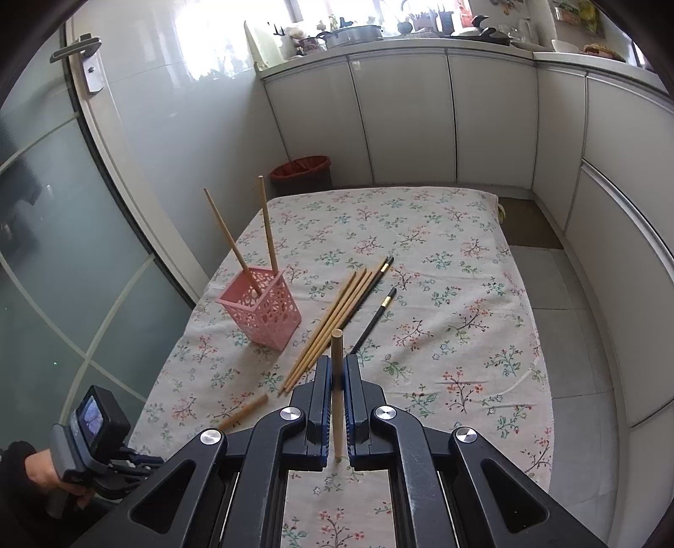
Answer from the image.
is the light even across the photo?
no, there's a bright glare on the shiny wall near the window while the edges are darker.
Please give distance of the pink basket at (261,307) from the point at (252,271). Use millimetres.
80
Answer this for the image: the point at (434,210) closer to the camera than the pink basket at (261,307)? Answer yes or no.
No.
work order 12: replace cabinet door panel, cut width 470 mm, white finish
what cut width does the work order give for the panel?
470 mm
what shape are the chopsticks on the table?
long, thin and straight
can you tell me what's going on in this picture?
a gripper is holding a stick upright over a kitchen table with a floral cloth, with more sticks lying on it and a couple standing in a pink holder.
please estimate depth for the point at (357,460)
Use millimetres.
68
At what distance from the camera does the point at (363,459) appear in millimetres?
68
